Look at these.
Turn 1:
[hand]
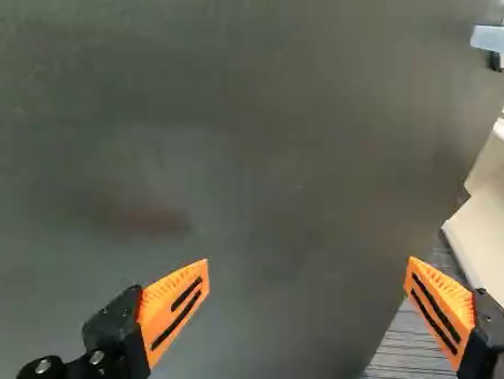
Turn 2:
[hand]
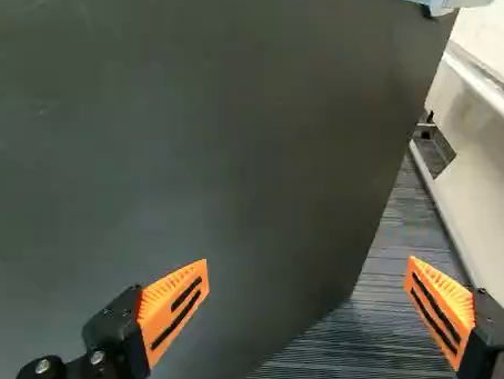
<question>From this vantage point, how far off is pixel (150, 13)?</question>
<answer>24.5 cm</answer>
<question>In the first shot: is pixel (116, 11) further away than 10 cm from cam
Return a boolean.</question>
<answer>True</answer>
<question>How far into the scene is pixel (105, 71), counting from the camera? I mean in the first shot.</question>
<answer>16.2 cm</answer>
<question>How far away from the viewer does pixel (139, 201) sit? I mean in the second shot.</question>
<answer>33.5 cm</answer>
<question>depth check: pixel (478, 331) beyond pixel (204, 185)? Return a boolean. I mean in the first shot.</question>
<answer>False</answer>
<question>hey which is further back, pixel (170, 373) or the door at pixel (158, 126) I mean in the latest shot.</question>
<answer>Pixel (170, 373)</answer>
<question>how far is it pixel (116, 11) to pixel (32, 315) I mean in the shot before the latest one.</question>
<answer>21.2 cm</answer>
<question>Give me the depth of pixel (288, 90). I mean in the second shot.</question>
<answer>34.4 cm</answer>
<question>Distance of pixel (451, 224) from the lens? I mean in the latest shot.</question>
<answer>114.0 cm</answer>
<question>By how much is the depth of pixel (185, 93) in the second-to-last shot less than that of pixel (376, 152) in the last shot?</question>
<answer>34.7 cm</answer>
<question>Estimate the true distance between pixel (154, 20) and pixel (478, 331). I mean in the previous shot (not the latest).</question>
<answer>21.9 cm</answer>
